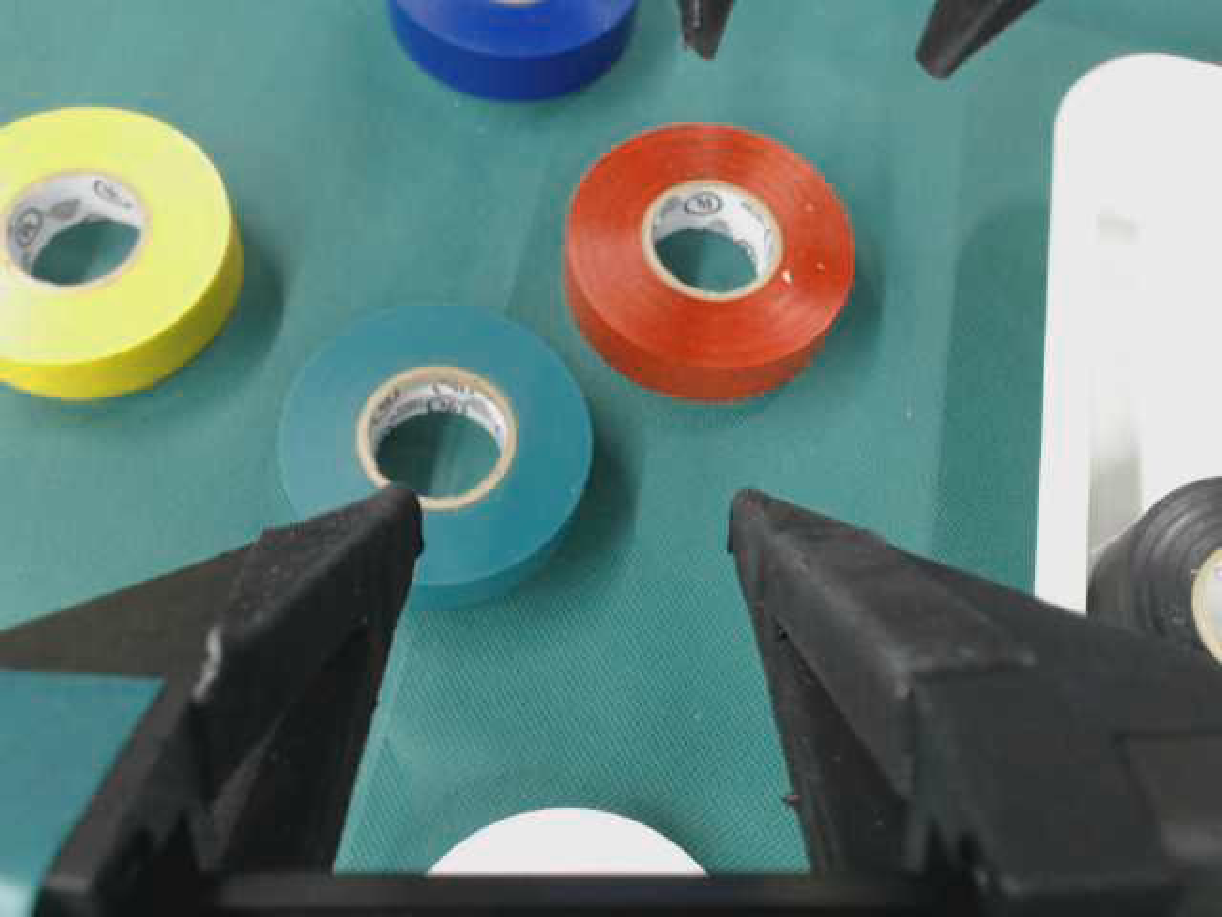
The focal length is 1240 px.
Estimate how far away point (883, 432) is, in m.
0.316
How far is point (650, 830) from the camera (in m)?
0.255
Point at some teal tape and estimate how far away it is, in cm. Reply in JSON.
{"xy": [472, 363], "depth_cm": 29.4}
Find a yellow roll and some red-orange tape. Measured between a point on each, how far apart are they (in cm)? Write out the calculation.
Yellow roll: pixel (107, 335), depth ≈ 28.7 cm
Red-orange tape: pixel (684, 342), depth ≈ 30.0 cm
Offset across the image ≈ 13.4 cm
Depth offset = 30.0 - 28.7 = 1.3 cm
Distance = √(offset across the image² + depth offset²) = √(13.4² + 1.3²) = 13.5 cm
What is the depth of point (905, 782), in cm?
9.7
